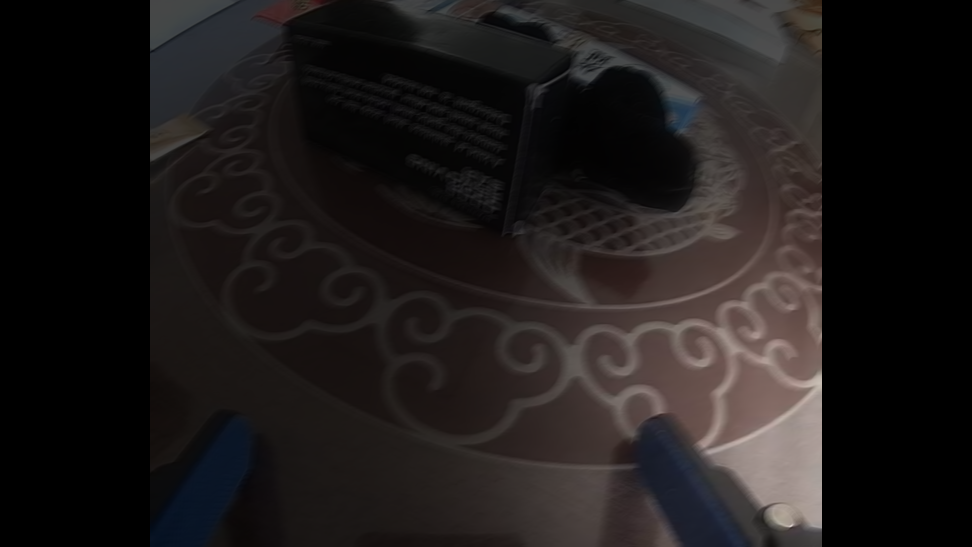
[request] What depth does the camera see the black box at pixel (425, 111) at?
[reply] 13.8 cm
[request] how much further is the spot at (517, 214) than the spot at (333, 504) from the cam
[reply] 4.8 cm
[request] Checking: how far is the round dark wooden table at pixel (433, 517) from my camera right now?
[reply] 10.1 cm
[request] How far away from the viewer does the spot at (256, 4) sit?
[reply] 31.1 cm
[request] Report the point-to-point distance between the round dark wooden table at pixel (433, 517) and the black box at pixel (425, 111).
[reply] 11.9 cm
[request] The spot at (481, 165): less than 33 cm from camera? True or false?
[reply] true
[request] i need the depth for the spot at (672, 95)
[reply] 18.7 cm
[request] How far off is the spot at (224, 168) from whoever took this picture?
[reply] 17.2 cm
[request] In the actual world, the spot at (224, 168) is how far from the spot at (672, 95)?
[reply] 20.4 cm
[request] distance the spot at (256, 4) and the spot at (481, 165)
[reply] 33.0 cm
